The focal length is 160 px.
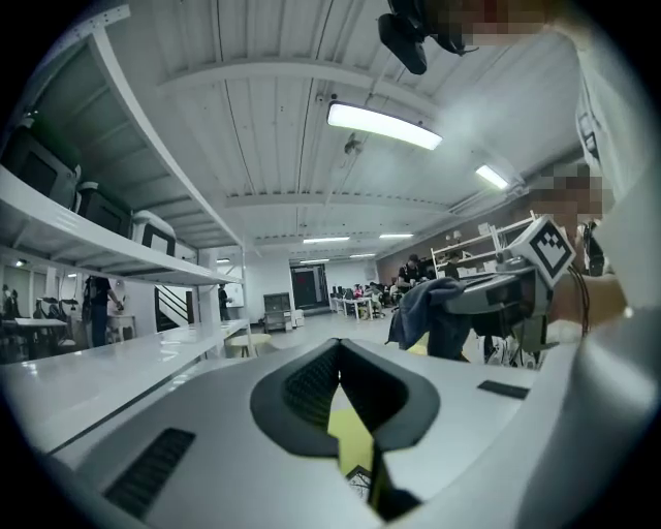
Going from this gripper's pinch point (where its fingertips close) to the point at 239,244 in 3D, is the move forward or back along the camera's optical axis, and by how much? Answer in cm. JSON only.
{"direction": "forward", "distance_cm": 145.8}

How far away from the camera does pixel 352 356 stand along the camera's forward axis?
0.089 metres

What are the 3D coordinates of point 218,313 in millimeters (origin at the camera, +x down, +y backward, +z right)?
(614, -1611, -1392)

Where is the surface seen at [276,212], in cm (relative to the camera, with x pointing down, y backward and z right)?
(-105.3, -301.5, -115.1)

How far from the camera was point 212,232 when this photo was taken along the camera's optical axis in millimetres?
1201

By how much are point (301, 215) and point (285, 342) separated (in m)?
3.098

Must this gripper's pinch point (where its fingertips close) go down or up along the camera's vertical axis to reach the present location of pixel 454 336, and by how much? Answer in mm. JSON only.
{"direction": "down", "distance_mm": 38}

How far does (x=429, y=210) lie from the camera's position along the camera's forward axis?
3293 millimetres

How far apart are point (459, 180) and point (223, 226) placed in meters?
3.888

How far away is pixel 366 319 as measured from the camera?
486.9 centimetres

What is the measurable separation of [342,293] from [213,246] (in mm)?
4499

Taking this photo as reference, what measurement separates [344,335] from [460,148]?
442.7 cm

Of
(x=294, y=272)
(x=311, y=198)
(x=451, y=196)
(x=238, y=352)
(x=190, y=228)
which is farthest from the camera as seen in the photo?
(x=294, y=272)

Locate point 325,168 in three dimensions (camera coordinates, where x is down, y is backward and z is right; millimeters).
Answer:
(-1391, -2083, -95)

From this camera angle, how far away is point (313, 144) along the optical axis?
63.29 inches

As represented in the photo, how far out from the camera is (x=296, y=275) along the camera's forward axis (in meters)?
5.714

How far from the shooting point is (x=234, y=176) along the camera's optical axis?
183.7 centimetres

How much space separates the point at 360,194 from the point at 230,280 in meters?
2.654

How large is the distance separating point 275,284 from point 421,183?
5.036 meters

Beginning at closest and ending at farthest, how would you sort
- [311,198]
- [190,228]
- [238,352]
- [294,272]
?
1. [190,228]
2. [238,352]
3. [311,198]
4. [294,272]

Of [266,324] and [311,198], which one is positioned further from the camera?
[266,324]

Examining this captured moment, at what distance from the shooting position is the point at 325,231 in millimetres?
4425

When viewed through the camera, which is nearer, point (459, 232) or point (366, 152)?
point (366, 152)

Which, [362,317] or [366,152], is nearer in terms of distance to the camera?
[366,152]

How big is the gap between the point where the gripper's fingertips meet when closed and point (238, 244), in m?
1.833

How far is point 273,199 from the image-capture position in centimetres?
241.5

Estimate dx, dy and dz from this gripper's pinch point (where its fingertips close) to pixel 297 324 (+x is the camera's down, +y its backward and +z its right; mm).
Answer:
(2120, -5109, -1220)
